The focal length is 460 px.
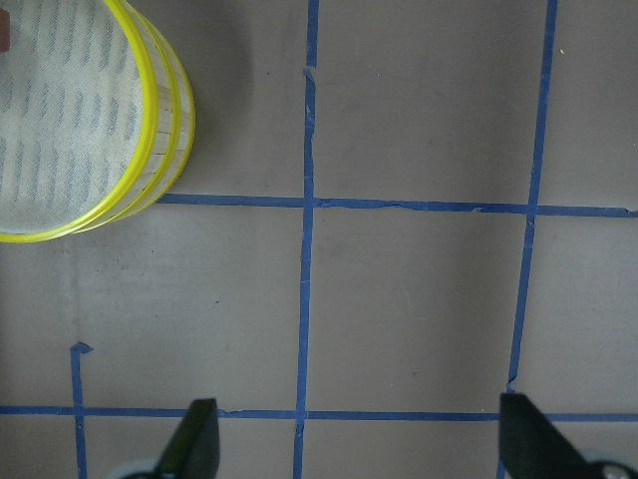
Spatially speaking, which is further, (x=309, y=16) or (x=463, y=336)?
(x=463, y=336)

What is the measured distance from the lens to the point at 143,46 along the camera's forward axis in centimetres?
33.6

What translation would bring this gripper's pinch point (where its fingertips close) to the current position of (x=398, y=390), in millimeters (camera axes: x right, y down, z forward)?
(75, 111, 359)

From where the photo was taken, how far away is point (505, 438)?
5.57 inches

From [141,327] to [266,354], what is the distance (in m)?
0.138

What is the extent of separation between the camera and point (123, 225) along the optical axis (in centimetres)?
47.9

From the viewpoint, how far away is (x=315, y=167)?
1.560 feet

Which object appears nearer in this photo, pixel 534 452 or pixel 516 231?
pixel 534 452

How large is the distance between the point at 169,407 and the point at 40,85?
34.6 cm

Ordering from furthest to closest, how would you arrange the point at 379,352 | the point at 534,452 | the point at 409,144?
the point at 379,352, the point at 409,144, the point at 534,452

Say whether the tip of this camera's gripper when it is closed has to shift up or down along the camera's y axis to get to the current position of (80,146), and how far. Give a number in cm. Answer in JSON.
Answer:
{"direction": "up", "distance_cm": 13.4}

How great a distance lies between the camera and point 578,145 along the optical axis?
1.575 ft

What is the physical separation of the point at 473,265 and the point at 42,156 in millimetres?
420

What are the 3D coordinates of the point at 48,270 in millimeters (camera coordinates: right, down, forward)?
(-285, 33, 484)

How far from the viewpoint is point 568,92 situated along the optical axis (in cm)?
47.1

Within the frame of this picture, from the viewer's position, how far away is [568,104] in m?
0.473

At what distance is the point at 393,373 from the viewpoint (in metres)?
0.516

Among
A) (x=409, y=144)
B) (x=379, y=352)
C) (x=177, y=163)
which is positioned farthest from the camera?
(x=379, y=352)

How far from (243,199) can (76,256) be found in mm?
185

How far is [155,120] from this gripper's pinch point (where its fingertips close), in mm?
277

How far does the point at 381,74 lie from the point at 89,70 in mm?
264

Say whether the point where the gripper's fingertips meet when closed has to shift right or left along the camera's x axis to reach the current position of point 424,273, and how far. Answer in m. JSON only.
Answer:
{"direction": "right", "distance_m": 0.099}

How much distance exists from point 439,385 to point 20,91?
1.614ft

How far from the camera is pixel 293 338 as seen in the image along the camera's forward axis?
19.90 inches

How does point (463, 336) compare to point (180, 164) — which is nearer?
point (180, 164)

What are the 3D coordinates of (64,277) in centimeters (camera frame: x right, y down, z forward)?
(-26.9, 4.0, 48.6)

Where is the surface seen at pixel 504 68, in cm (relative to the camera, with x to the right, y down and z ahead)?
(18.4, -17.2, 46.5)
